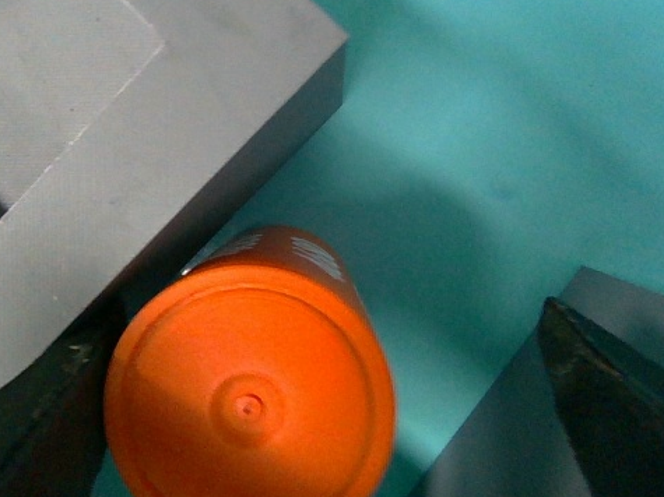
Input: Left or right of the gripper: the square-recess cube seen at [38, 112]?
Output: Left.
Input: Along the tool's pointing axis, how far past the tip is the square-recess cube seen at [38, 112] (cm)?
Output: 1.6cm.
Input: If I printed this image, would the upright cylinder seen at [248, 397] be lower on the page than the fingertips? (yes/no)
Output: Yes.
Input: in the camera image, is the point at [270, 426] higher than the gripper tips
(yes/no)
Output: No.
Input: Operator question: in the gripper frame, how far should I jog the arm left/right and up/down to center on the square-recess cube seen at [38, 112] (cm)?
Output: 5.0cm to the left and 3.2cm up.
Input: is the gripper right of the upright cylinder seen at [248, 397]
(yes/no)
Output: Yes.
